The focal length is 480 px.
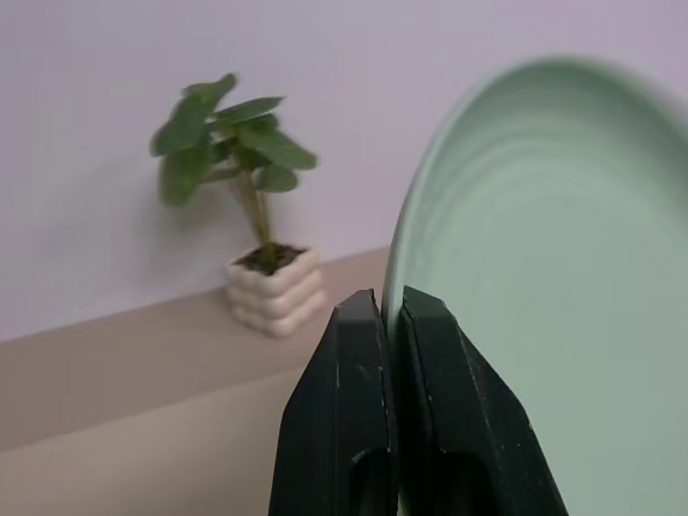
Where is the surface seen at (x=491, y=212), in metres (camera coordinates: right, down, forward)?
(0.042, -0.013, 0.136)

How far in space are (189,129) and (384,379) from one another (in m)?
0.40

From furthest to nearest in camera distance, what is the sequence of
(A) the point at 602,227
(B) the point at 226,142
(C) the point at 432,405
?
(B) the point at 226,142 > (A) the point at 602,227 > (C) the point at 432,405

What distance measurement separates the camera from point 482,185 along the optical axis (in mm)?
136

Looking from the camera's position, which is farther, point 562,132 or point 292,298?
point 292,298

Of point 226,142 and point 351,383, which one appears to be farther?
point 226,142

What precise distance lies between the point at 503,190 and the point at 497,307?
3.5cm

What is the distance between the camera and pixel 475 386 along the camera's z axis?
0.222 ft

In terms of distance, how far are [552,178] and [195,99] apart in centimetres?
35.8

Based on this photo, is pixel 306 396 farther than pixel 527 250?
No

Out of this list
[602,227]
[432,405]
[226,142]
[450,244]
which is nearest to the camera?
[432,405]

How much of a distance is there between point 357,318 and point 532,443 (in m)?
0.03

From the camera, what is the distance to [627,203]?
16.8cm

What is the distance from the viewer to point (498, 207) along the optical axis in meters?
0.14

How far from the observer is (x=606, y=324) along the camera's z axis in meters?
0.15

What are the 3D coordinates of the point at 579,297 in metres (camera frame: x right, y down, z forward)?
(0.071, 0.012, 0.144)

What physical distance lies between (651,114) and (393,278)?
0.442 ft

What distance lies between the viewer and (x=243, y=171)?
0.49 m

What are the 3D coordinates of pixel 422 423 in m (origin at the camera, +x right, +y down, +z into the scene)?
(0.011, 0.023, 0.065)

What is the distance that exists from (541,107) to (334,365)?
0.12 metres

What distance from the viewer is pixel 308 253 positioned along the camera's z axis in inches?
20.83

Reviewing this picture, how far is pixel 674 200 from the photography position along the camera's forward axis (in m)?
0.18

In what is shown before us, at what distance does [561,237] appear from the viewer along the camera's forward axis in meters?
0.15
